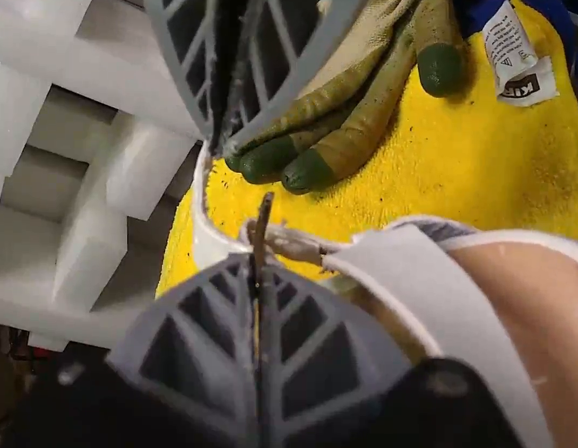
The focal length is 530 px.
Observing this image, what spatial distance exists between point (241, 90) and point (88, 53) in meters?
0.72

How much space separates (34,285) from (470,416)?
1.18 m

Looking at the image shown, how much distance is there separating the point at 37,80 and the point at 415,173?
712 millimetres

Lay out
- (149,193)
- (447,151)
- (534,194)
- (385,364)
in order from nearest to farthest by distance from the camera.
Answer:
1. (385,364)
2. (534,194)
3. (447,151)
4. (149,193)

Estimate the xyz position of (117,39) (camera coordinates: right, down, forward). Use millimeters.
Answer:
(-277, -293, 803)

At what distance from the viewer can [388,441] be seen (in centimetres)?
7.1

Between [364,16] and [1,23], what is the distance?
627 millimetres

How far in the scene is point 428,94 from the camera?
24.9 cm

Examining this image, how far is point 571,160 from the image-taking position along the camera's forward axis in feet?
0.59

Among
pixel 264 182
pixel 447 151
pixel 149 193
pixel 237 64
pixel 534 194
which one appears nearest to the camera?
pixel 237 64

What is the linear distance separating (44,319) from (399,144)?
42.07 inches

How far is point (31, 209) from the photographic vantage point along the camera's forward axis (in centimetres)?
121.7

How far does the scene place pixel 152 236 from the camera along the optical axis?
52.31 inches

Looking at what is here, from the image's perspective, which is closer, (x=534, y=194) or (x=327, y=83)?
(x=534, y=194)

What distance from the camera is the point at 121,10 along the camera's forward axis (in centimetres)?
89.3

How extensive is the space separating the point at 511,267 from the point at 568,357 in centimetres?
2.0

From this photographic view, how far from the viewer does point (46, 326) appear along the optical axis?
3.727 feet

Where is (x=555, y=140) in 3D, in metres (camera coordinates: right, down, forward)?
(0.097, -0.028, 0.187)

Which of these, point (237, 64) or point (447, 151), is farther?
point (447, 151)

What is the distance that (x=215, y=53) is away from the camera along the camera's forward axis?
119mm

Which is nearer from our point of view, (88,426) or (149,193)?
(88,426)

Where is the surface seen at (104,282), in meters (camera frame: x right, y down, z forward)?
(-0.389, 0.133, 1.119)

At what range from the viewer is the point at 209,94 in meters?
0.13
